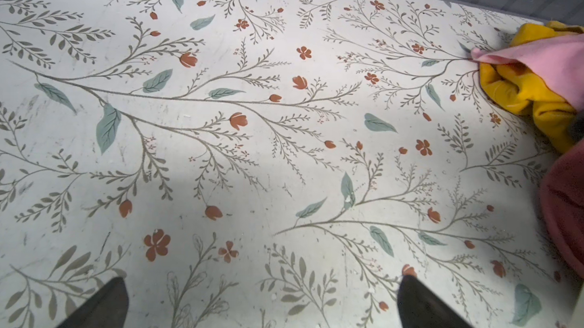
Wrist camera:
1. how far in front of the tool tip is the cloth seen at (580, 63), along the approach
Something like 19.9 centimeters.
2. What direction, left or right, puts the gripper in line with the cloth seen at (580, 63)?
Right, judging by the image.
